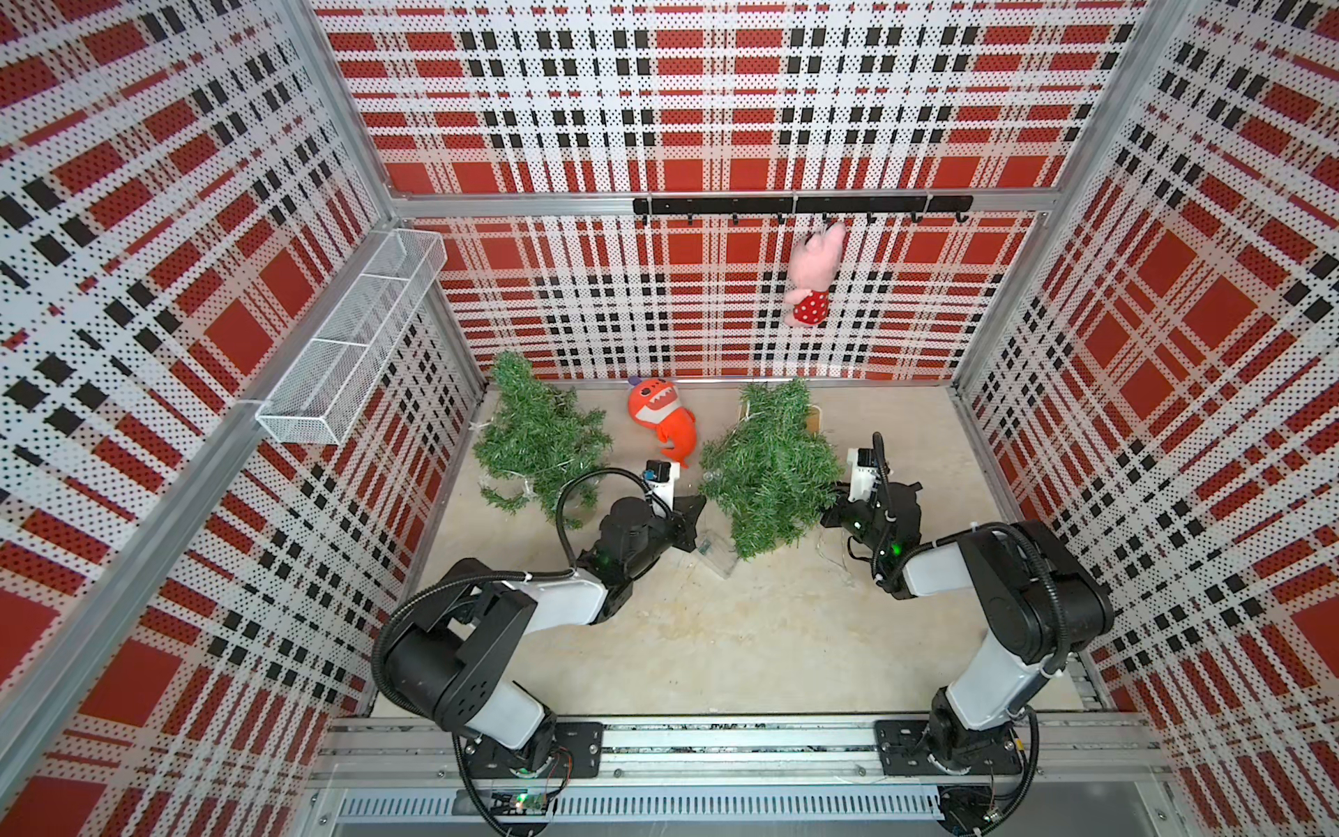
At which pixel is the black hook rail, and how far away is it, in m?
(914, 204), 0.900 m
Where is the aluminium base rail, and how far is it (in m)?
(1091, 782), 0.758 m
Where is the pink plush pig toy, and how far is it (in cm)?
(812, 274), 95.3 cm
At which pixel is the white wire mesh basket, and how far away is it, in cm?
(402, 268), 90.0 cm
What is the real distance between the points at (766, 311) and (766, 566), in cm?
56.0
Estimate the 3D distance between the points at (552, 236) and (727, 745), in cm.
93.3
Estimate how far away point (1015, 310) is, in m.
1.070
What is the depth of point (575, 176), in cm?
89.6
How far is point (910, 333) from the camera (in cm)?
118.1
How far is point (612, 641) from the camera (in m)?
0.858
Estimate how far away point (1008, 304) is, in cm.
106.4
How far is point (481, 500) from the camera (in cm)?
85.5
